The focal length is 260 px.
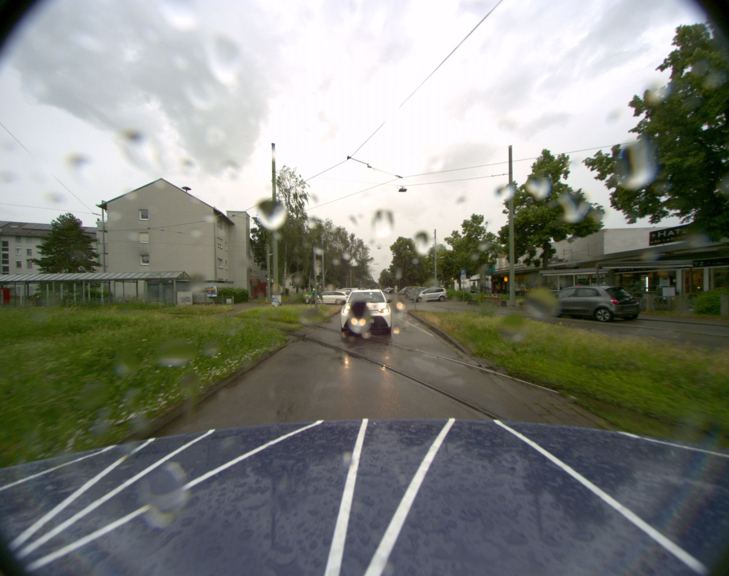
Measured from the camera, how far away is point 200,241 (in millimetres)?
31063

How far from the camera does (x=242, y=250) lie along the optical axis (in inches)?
1479

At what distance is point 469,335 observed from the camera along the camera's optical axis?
7.19 m

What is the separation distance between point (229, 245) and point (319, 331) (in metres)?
33.6

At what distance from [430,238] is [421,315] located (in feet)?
101

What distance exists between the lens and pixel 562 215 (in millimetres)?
19832

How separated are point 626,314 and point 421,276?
54.2 m

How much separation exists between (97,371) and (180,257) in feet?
109

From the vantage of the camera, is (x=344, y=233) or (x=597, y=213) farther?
(x=344, y=233)

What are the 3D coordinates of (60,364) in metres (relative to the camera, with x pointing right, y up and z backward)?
(-5.39, -1.31, -4.52)

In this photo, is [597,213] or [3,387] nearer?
[3,387]

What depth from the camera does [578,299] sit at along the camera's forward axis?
11433mm

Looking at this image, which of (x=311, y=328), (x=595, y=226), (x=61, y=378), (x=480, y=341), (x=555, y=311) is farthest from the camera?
(x=595, y=226)

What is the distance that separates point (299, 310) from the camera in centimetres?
1395

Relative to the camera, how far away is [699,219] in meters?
11.1

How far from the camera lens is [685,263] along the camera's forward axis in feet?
46.0

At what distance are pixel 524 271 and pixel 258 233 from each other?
41.5 metres

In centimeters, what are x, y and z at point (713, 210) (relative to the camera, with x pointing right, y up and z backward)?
(1421, 328, -1048)

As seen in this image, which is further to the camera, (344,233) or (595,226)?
(344,233)

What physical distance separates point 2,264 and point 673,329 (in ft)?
314

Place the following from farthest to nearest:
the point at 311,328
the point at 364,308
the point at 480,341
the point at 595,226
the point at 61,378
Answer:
the point at 595,226 > the point at 311,328 > the point at 364,308 > the point at 480,341 > the point at 61,378

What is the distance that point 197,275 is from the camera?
102 ft

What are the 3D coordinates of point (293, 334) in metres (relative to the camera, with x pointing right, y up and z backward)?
(-2.63, -1.59, -9.33)
